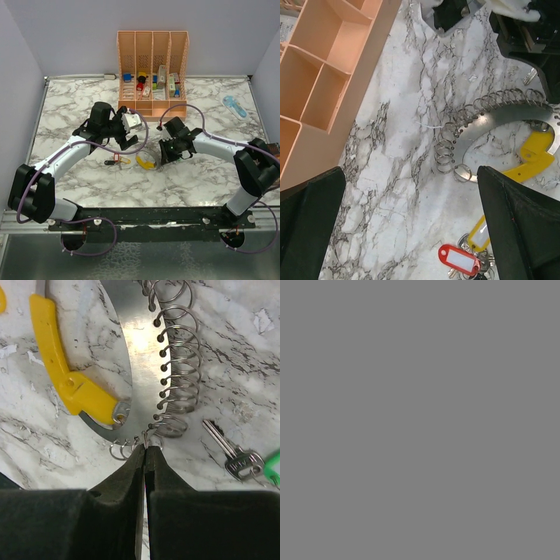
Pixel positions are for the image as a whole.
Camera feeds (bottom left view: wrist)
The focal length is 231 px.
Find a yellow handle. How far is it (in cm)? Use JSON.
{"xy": [64, 367], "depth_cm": 15.9}
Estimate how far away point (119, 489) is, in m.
0.08
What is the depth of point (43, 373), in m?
0.18
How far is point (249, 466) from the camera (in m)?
0.15
